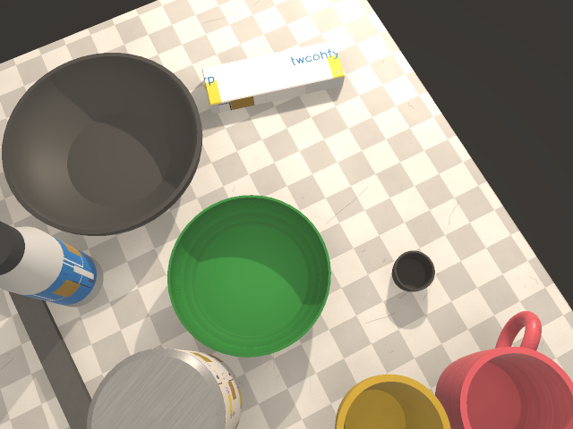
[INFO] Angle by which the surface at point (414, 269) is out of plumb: 90 deg
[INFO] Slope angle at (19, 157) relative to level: 68 deg
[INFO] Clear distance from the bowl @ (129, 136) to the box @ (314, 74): 1.8 centimetres
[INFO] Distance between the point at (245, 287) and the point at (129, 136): 16.7 centimetres
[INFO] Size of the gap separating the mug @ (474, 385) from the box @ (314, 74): 23.4 centimetres
